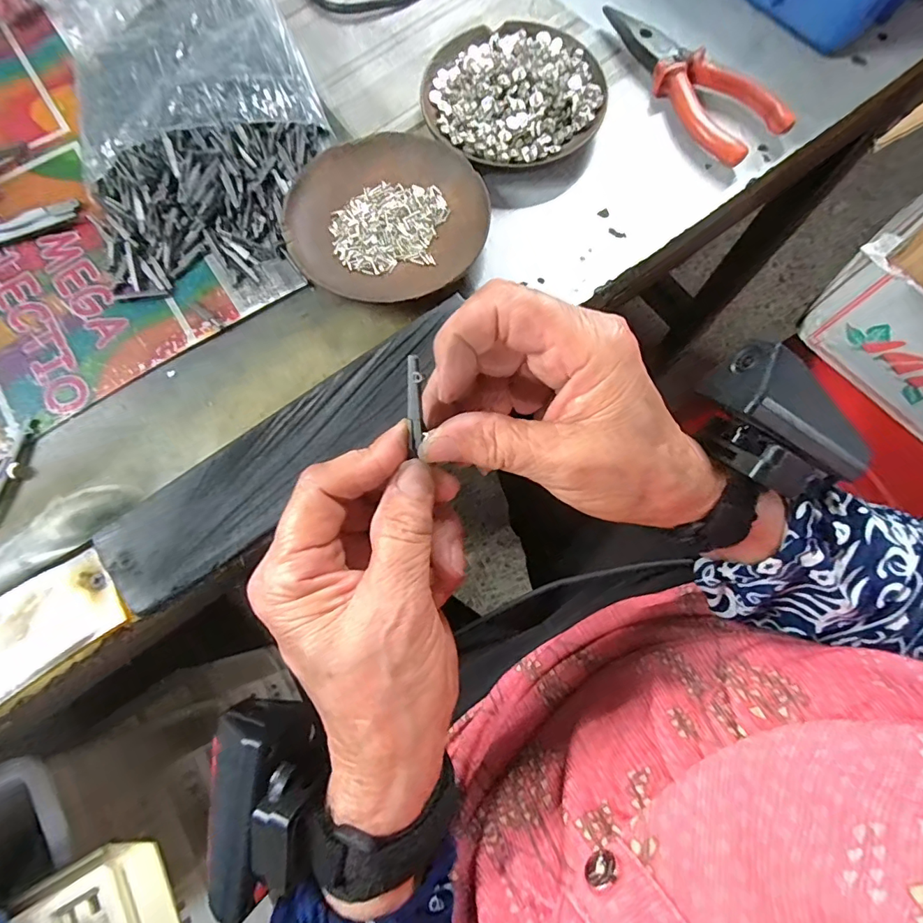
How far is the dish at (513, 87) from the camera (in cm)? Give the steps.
Edge pixels: (420, 96), (607, 96)
Real size parallel to the image plane: about 11.8 cm
Size in pixels = 607 - 420 = 187 px
Focal length: about 480 px
Distance from the camera = focal length * real size / size in pixels = 480 * 11.8 / 187 = 30.3 cm
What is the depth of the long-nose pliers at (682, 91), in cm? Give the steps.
Edge pixels: (617, 8), (776, 134)
Real size parallel to the image plane: about 13.2 cm
Size in pixels = sqrt((776 - 617)^2 + (134 - 8)^2) = 203 px
Distance from the camera = focal length * real size / size in pixels = 480 * 13.2 / 203 = 31.2 cm
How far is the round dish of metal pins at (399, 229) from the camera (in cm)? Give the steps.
Edge pixels: (282, 218), (491, 218)
Real size parallel to the image plane: about 12.3 cm
Size in pixels = 491 - 282 = 209 px
Distance from the camera = focal length * real size / size in pixels = 480 * 12.3 / 209 = 28.2 cm
